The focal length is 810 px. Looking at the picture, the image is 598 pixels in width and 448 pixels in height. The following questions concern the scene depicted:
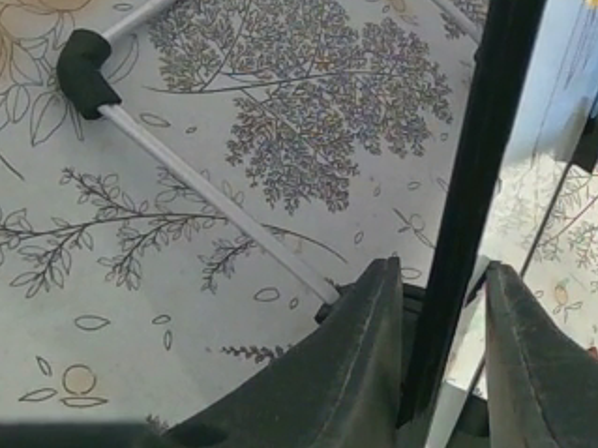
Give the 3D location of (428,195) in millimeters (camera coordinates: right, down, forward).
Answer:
(48, -11, 297)

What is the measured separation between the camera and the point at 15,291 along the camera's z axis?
20.3 centimetres

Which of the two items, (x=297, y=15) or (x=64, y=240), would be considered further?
(x=297, y=15)

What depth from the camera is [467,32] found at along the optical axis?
35.3cm

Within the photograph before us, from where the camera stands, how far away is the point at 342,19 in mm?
305

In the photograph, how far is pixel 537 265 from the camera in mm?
320

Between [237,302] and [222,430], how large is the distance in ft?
0.516

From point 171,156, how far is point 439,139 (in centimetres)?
11.8

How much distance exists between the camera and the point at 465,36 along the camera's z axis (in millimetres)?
350

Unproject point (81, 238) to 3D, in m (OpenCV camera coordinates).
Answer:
(-0.053, 0.003, 0.216)

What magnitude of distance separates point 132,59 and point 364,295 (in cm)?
14.7

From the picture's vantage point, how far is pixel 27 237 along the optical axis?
0.209m

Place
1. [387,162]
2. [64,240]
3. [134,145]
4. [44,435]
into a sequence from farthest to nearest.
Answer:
[387,162]
[134,145]
[64,240]
[44,435]

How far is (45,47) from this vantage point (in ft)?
0.756

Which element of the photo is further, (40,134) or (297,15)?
(297,15)

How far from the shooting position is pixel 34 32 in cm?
23.0

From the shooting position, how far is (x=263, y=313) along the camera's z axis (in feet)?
0.781

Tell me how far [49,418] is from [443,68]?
0.207 meters

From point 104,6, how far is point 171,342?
10.0cm

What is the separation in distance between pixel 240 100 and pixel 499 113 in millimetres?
177

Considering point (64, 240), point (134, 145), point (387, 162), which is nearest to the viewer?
point (64, 240)

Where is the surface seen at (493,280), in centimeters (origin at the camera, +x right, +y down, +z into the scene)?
(3.1, 0.9, 12.6)

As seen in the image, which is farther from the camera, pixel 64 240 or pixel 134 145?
pixel 134 145
